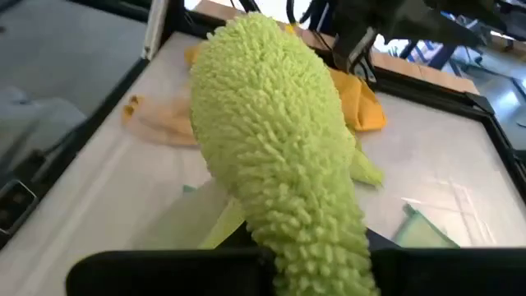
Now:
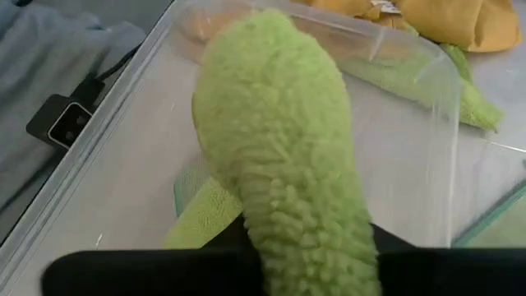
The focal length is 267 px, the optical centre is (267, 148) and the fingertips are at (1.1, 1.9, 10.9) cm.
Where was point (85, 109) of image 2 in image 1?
[25, 186]
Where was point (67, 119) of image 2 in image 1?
[8, 197]
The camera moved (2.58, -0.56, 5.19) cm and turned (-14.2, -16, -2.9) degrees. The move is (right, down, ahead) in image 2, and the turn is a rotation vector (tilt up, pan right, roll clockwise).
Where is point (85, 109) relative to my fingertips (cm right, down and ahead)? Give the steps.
Same point in image 1: (25, 186)
Lens distortion: small
Without the rotation = (25, 186) rotated by (14.2, 16, 2.9) degrees = (136, 110)
Disparity in x = 136 − 85 = 51 px
Pixels from centre = 136 − 267 = -131 px
Depth = (focal length × move right − pixels from centre × move ahead) ÷ disparity = (267 × 2.58 − (-131) × 5.19) ÷ 51 = (688.86 − (-679.89)) ÷ 51 = 1368.75 ÷ 51 = 26.8 cm
Right of the camera ≈ -18.5 cm
Down from the camera ≈ -4.0 cm
From the fingertips = (right, down, depth) − fingertips = (-18.5, -4.0, 26.8) − (1.1, 1.9, 10.9) = (-19.6, -5.9, 15.9) cm
Between the fingers? no
